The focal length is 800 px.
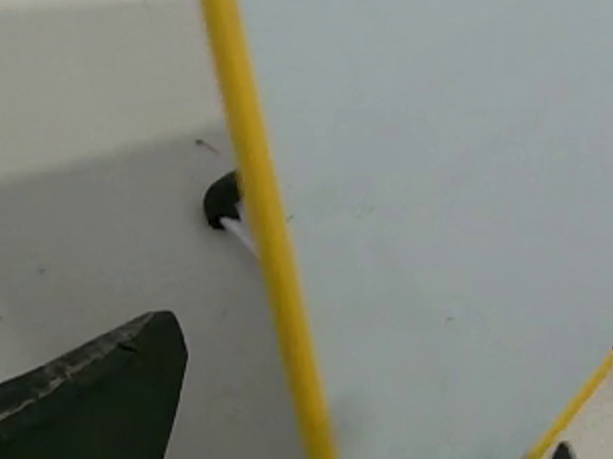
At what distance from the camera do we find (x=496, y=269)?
23.1 centimetres

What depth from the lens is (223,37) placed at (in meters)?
0.155

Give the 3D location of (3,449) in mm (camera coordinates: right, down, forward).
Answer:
(-34, 25, 95)

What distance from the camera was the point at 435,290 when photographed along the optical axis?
20.7 cm

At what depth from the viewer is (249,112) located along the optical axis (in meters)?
0.159

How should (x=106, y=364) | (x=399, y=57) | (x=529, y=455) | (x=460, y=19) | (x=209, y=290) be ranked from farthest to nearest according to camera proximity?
(x=209, y=290) → (x=529, y=455) → (x=460, y=19) → (x=399, y=57) → (x=106, y=364)

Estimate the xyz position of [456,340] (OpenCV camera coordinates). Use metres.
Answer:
(0.041, 0.030, 0.213)

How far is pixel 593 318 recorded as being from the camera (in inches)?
11.23

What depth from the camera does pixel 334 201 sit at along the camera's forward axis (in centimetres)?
17.7

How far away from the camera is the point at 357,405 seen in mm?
181

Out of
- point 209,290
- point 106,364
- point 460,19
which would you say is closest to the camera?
point 106,364

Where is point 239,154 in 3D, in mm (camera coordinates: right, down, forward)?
(-13, -15, 162)

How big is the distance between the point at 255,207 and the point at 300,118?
0.022 m

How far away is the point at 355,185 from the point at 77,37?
0.560 feet

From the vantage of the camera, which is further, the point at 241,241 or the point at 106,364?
the point at 241,241

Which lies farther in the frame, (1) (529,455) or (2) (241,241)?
(2) (241,241)

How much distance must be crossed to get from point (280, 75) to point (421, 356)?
8.1 centimetres

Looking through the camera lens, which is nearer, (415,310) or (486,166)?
(415,310)

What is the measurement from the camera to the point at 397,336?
0.194 meters

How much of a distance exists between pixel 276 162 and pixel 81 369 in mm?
63

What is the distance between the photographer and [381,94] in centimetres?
19.1

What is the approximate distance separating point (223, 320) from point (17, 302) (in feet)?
0.198

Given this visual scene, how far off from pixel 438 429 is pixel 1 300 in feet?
0.402
